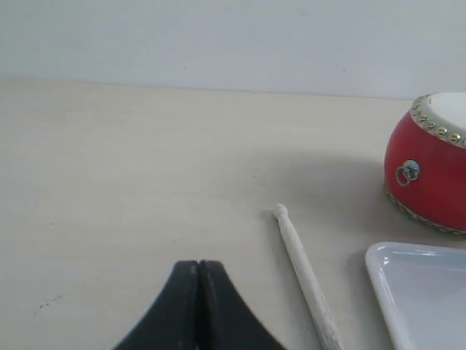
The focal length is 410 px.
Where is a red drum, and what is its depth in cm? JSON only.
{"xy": [426, 149], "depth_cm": 39.4}
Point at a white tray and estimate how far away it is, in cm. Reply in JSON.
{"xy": [418, 281], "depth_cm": 36.0}
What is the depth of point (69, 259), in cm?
36.1
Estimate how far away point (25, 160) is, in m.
0.485
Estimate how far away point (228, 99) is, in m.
0.672
